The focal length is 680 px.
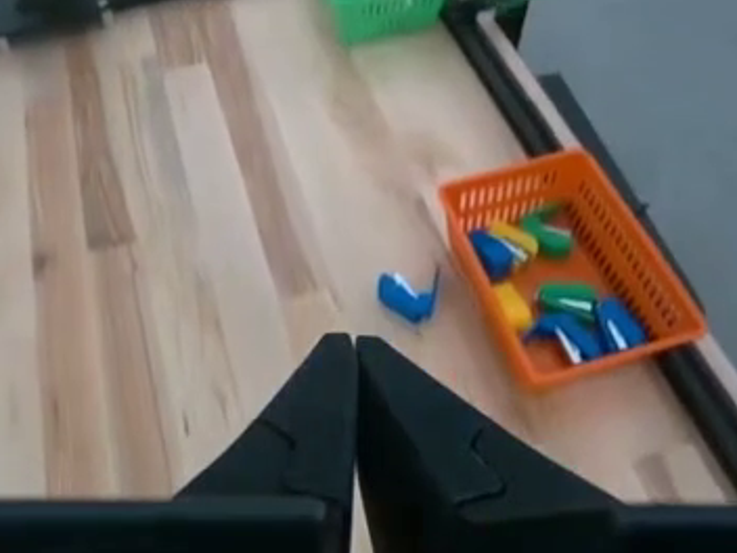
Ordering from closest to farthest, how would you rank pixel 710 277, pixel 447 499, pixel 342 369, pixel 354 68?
pixel 447 499, pixel 342 369, pixel 354 68, pixel 710 277

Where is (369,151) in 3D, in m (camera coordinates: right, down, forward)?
(0.000, -0.104, 0.565)

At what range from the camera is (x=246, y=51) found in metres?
0.63

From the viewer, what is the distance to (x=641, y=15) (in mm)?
1970

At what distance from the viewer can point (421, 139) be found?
1.885 feet

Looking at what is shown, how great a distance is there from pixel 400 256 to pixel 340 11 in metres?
0.24

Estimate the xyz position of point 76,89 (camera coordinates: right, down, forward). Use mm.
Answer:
(-272, -175, 600)

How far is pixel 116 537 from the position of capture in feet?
0.11

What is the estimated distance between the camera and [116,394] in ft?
1.47

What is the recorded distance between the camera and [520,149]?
56.9cm

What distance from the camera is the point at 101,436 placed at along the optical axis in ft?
1.42

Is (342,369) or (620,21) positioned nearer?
(342,369)

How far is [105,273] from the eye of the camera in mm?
497

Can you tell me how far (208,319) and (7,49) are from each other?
0.38 meters

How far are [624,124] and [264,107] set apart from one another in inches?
54.66

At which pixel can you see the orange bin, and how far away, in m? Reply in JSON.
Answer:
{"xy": [572, 264], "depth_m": 0.507}

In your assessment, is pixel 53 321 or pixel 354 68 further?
pixel 354 68

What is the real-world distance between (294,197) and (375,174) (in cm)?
6.9
